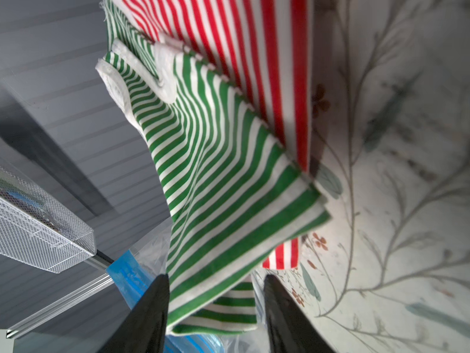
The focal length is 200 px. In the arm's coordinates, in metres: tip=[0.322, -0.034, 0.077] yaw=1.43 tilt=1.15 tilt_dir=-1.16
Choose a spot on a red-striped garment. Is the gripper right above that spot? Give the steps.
Red-striped garment: at (253, 37)
Where the gripper would land: (219, 286)
Error right in the picture ≈ -0.054 m (as if seen from straight overhead; perspective puts the point's pixel right of the landing spot)
Error up in the picture ≈ 0.074 m
Picture right, in the arm's axes = (cos(yaw), sin(yaw)) = (cos(1.43), sin(1.43)) = (0.140, 0.990)
Picture up, in the arm's axes = (-sin(yaw), cos(yaw)) = (-0.990, 0.140)
Move = error right · picture right + error up · picture up = -0.054 · (0.140, 0.990) + 0.074 · (-0.990, 0.140) = (-0.081, -0.043) m
New position = tip + move = (0.322, -0.034) + (-0.081, -0.043) = (0.241, -0.077) m
Length of the move = √((-0.081)² + (-0.043)²) = 0.092 m
Lined up (within 0.02 m)? 0.092 ≥ 0.02, so no
